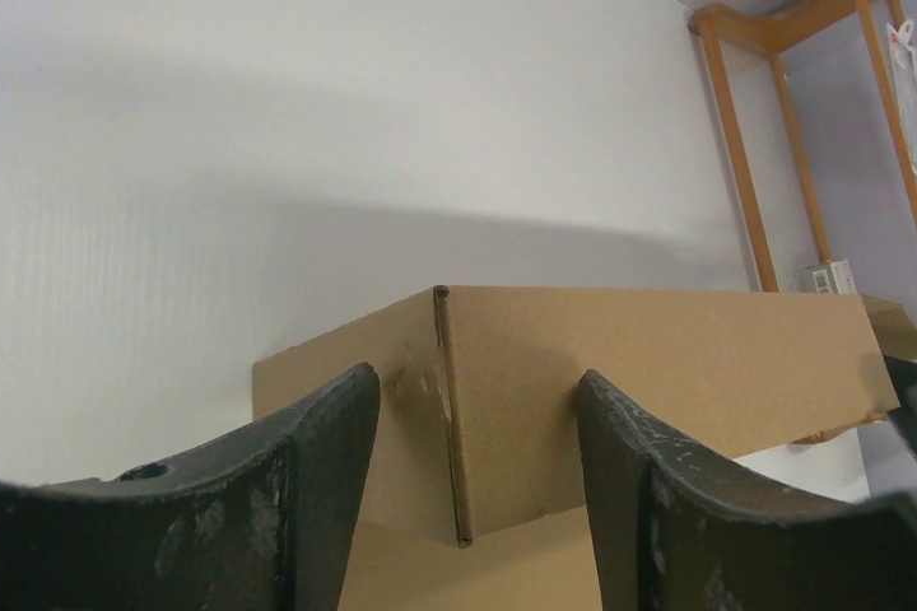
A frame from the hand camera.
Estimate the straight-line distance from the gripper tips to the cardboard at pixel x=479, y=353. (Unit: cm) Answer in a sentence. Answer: The distance from the fingertips to the cardboard at pixel x=479, y=353 is 1.5 cm.
